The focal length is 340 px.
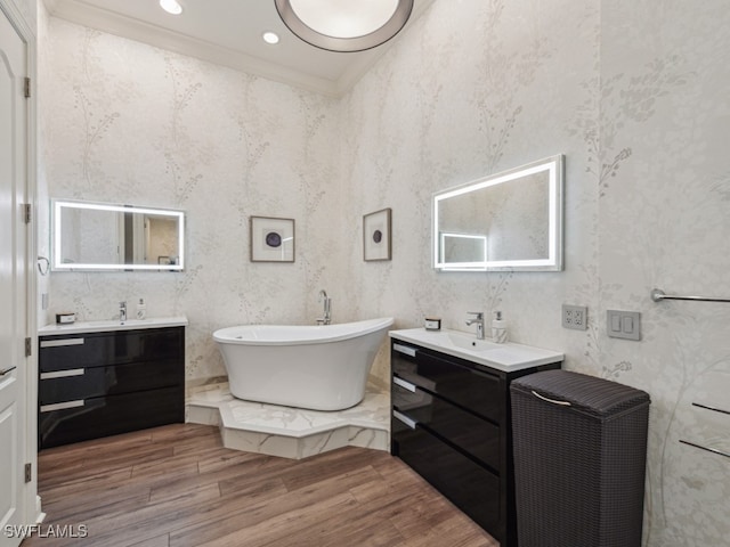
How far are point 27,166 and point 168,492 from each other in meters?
1.88

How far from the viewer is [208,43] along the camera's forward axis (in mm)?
3266

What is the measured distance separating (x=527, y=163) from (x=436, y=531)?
2.00m

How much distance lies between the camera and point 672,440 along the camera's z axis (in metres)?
1.34

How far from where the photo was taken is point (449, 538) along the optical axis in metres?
1.63

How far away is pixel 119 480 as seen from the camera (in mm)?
2086

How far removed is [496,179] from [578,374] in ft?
3.93

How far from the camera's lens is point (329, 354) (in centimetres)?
256

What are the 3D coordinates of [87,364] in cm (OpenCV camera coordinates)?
(-207, 68, 253)

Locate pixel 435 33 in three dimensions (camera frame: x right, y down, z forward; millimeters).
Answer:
(540, -1848, 2605)

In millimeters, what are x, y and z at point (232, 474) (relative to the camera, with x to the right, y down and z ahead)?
(-837, 1269, 2133)

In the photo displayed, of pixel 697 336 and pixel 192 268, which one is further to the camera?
pixel 192 268

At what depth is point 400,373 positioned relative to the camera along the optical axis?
229 centimetres

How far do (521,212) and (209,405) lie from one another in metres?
2.78

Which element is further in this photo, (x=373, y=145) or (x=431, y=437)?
(x=373, y=145)

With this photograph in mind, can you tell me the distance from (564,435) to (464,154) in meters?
1.80

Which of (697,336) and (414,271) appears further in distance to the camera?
(414,271)

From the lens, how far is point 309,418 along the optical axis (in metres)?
2.51

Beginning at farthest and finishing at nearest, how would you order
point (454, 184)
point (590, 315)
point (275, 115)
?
point (275, 115) → point (454, 184) → point (590, 315)

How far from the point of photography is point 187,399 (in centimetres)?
297

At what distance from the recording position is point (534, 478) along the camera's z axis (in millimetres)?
1397

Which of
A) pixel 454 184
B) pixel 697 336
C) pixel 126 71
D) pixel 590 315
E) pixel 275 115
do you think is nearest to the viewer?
pixel 697 336

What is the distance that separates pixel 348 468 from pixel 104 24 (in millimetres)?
4072
